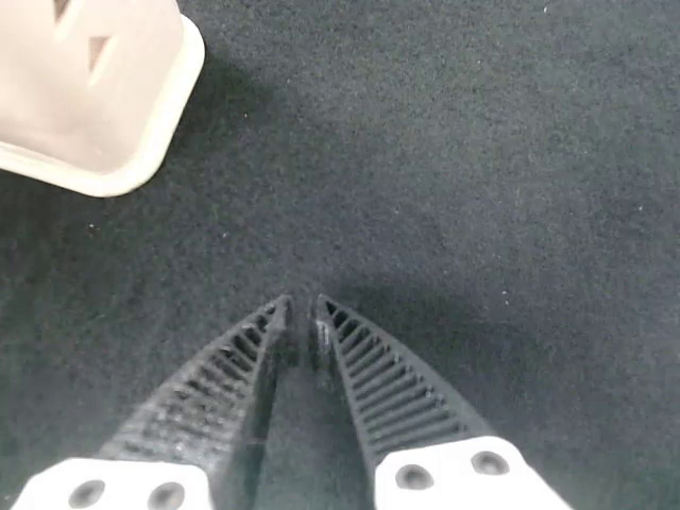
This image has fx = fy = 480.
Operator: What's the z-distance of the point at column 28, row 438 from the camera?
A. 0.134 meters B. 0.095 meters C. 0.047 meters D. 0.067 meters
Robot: A.
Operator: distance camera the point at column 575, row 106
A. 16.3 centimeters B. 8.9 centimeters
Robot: A.
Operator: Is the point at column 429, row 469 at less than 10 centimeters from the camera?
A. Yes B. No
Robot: A.
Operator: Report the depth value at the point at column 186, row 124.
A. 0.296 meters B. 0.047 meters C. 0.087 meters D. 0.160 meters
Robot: D.
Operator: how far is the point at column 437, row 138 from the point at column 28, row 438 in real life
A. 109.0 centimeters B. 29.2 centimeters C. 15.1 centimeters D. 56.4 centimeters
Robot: C.
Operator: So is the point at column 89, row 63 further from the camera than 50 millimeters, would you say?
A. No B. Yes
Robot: B.
